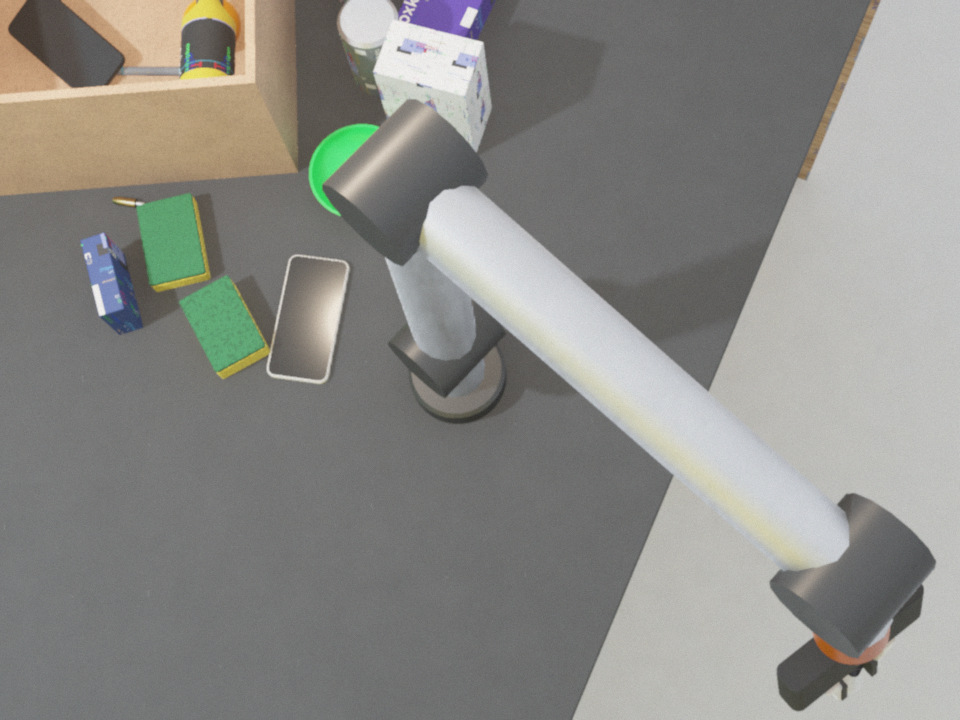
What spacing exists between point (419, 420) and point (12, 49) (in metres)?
0.668

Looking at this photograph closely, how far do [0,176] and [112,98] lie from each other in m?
0.240

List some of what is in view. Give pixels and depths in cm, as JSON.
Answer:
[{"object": "bottle", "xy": [207, 42], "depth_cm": 146.3}]

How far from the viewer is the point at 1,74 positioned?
161.9 cm

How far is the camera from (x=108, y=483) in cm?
148.0

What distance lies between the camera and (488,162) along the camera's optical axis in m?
1.552

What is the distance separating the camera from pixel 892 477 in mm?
2214

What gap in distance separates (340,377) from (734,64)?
1.867 ft

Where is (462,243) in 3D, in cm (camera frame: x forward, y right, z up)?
(93.0, -1.2, 7.9)

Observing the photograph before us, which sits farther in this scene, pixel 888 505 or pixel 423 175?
pixel 888 505

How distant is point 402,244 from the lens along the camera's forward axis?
92.7cm

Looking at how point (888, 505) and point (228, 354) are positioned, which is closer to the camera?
point (228, 354)

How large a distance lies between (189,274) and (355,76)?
29.1 cm

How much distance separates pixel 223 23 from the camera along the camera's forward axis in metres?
1.484

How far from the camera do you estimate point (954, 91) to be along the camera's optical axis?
93.95 inches

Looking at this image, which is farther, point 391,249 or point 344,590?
point 344,590

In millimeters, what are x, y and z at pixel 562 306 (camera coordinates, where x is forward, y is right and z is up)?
(932, 56, 36)

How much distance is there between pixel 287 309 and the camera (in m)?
1.511
